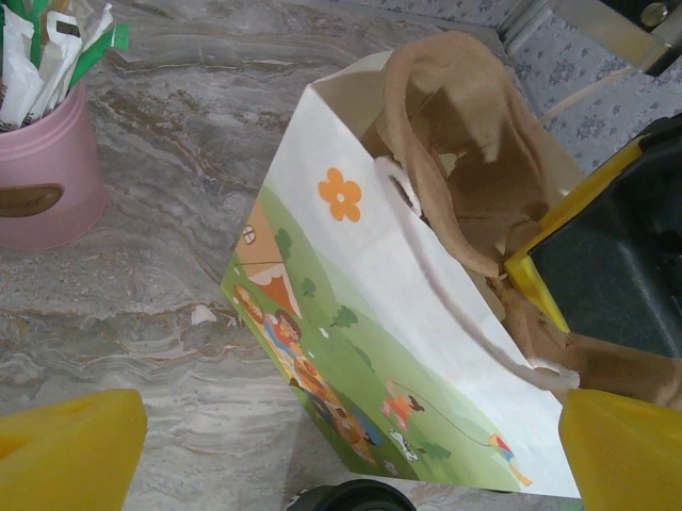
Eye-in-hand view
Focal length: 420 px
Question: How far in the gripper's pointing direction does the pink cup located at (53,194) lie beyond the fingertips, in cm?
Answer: about 20 centimeters

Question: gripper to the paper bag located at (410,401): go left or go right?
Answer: right

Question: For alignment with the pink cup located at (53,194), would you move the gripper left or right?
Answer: left

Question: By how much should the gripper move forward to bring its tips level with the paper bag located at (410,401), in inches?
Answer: about 4 inches

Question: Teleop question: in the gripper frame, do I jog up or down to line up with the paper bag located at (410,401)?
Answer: down

